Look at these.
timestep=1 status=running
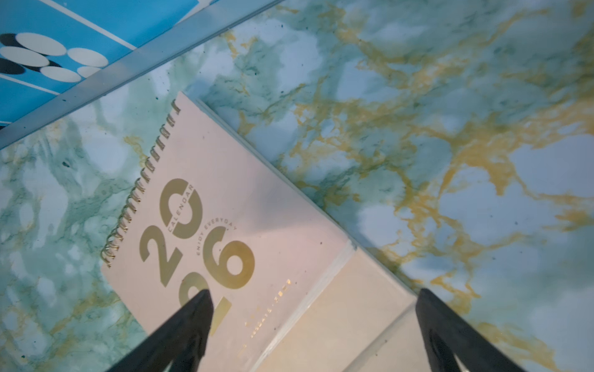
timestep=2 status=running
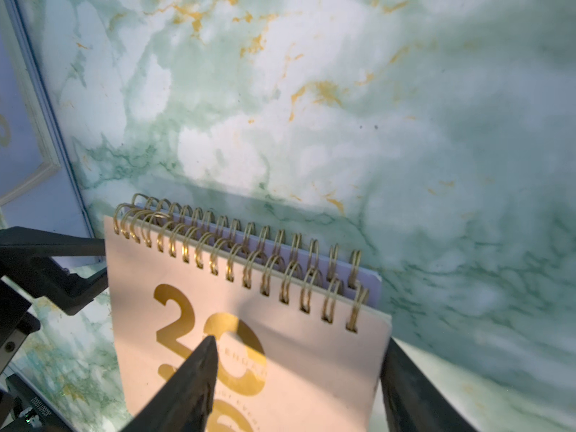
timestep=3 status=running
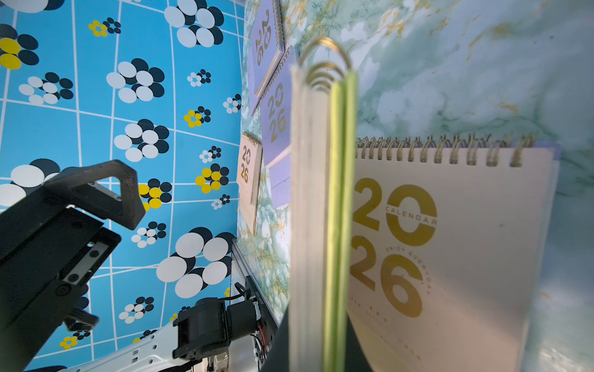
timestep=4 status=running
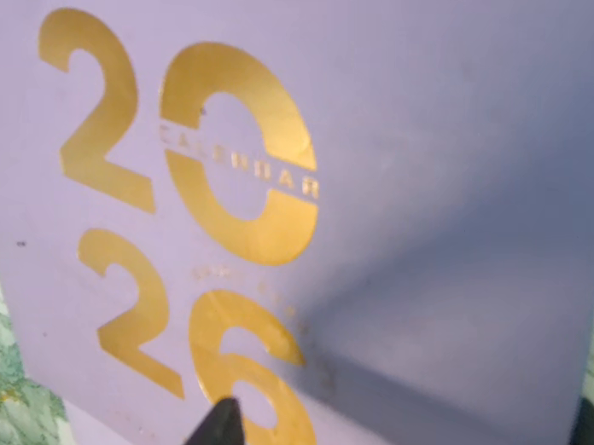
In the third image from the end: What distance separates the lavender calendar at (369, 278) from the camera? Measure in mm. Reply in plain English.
Around 99 mm.
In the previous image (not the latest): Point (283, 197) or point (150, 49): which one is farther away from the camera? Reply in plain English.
Point (150, 49) sits farther back.
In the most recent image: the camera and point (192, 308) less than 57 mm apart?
Nope.
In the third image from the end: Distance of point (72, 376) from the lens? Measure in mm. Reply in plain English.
About 265 mm from the camera.
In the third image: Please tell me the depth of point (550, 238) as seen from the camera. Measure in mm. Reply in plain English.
I'd say 100 mm.
